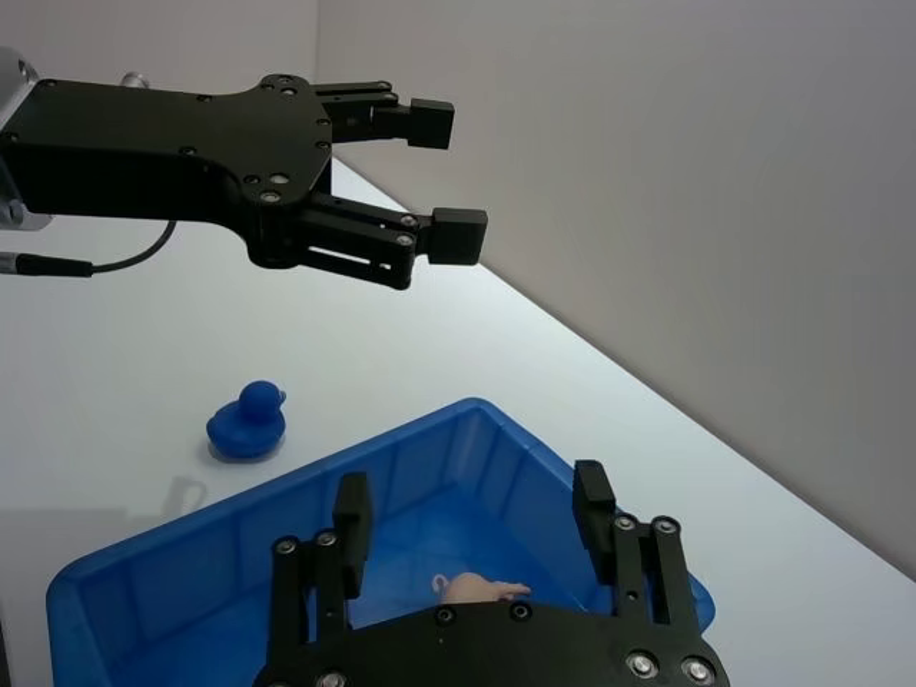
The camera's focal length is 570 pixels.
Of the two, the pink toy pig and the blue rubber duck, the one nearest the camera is the pink toy pig.
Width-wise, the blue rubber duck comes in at 0.06 m.
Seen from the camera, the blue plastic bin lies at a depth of 0.38 m.
